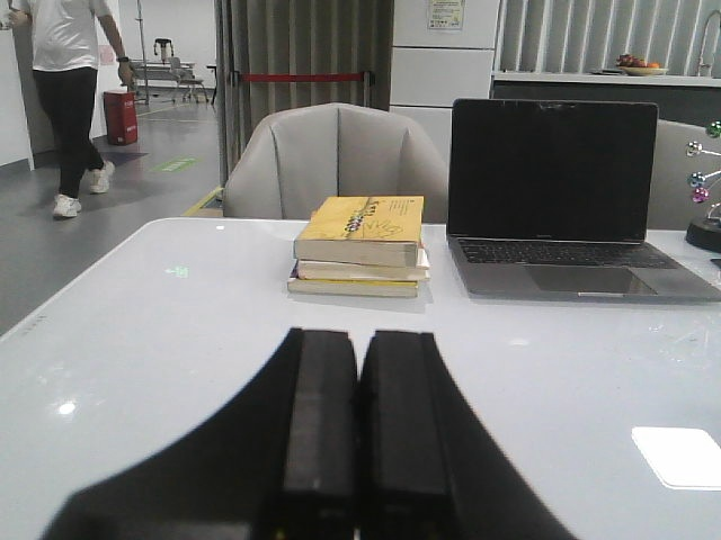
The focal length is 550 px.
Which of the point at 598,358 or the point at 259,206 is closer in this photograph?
the point at 598,358

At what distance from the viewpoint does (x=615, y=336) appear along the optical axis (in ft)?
1.843

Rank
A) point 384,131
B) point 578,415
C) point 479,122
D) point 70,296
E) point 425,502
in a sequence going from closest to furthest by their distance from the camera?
point 425,502 < point 578,415 < point 70,296 < point 479,122 < point 384,131

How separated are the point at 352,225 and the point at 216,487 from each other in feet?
2.025

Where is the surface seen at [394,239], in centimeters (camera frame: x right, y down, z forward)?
(3.8, -0.7, 62.4)

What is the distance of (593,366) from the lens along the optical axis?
1.664 ft

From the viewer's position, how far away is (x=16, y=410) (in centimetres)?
42.4

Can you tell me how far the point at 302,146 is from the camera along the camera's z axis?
1145 mm

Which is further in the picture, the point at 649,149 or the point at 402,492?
the point at 649,149

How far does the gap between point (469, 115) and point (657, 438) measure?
504 millimetres

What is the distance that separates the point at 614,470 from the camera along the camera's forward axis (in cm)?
38.0

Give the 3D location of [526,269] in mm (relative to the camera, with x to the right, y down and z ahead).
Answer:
(210, 31, 703)

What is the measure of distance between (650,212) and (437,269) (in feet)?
1.961

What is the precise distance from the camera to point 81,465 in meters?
0.370

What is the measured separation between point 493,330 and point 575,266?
216mm

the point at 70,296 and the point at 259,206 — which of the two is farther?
the point at 259,206

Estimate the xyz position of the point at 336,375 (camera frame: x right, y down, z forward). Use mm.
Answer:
(-5, 24, 100)

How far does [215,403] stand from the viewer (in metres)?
0.438

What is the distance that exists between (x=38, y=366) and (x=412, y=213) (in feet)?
1.462

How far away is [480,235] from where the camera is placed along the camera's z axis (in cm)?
82.6

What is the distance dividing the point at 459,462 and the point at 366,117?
44.92 inches

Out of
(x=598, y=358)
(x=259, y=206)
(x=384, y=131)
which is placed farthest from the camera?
(x=384, y=131)

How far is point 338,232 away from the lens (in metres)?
0.653
